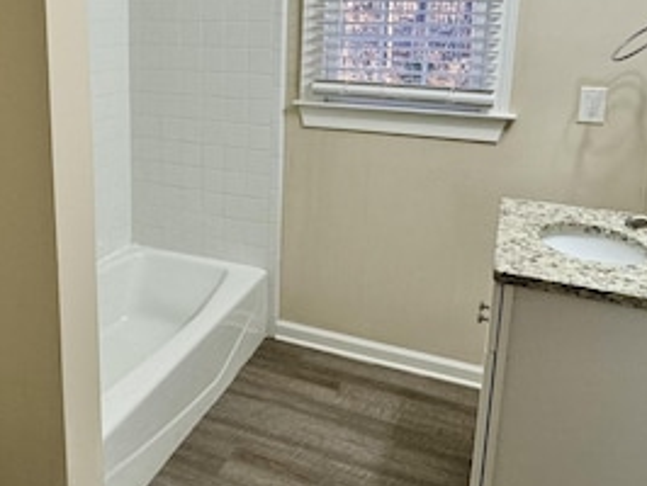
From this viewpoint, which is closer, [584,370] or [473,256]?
[584,370]

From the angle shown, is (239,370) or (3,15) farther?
(239,370)

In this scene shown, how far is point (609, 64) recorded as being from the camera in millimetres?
2176

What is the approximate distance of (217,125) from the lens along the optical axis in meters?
2.59

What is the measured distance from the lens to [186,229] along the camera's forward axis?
280 centimetres

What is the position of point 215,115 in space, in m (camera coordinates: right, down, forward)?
(-0.49, -0.57, 2.57)

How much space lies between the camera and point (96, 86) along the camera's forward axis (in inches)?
93.1

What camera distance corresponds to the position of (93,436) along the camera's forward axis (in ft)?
4.43

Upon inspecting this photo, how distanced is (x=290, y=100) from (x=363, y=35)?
15.5 inches

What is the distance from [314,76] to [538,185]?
899 millimetres

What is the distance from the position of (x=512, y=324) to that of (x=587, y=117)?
41.7 inches

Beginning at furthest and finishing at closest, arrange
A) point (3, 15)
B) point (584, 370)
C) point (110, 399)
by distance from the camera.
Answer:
point (110, 399)
point (584, 370)
point (3, 15)

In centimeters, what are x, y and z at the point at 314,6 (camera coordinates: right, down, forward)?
(-4, -95, 235)

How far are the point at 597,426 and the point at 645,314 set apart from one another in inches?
10.7

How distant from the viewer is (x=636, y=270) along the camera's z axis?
5.05 feet

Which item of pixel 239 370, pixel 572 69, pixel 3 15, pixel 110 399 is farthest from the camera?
pixel 239 370

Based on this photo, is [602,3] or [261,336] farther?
[261,336]

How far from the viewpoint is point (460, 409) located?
2.57 m

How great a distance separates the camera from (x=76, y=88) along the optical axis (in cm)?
106

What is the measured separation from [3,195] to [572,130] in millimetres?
1892

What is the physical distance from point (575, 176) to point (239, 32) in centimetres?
134

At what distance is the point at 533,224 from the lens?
1858 millimetres

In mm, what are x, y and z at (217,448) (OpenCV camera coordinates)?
(-389, 667, 2191)
